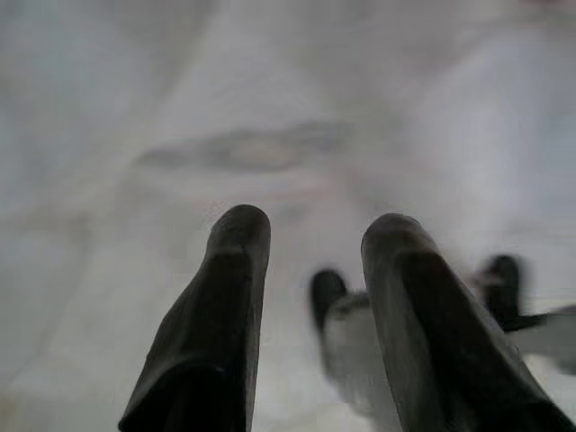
Distance of the point at <22, 22> from the lens (cm)? Format: JSON
Answer:
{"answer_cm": 73.0}
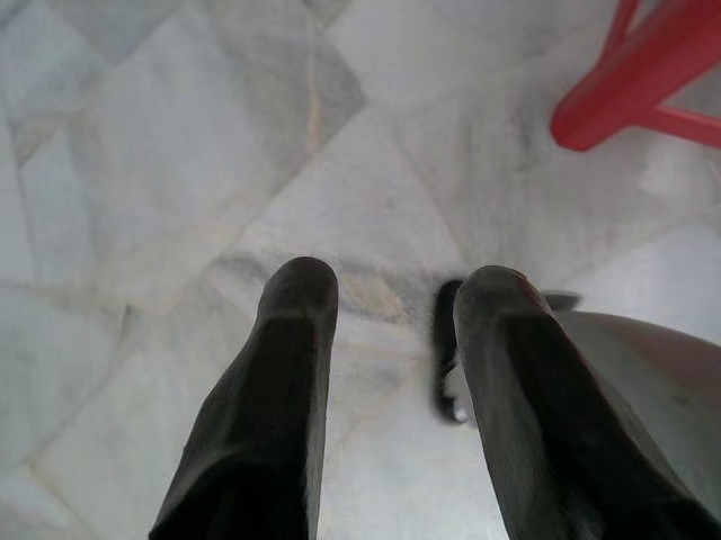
Distance of the point at <350, 234> from the lens (cm)? Format: JSON
Answer:
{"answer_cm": 66.8}
